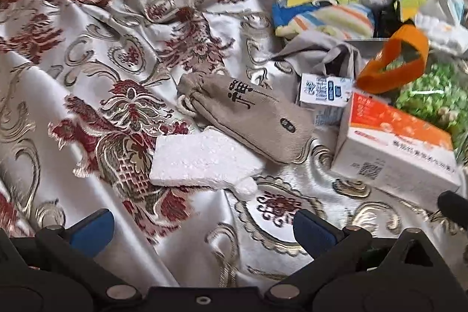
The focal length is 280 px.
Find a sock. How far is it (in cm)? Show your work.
Pixel: (247, 117)
Opposite edges: (232, 138), (261, 87)
Apparent span = sqrt((261 - 232)^2 + (138 - 87)^2) = 59 px
Actual span: about 5.2 cm
Depth = focal length * actual span / apparent span = 280 * 5.2 / 59 = 24.7 cm
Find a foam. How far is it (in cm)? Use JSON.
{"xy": [205, 161], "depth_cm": 23.6}
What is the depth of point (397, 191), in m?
0.21
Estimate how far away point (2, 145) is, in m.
0.21
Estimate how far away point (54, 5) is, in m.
0.46
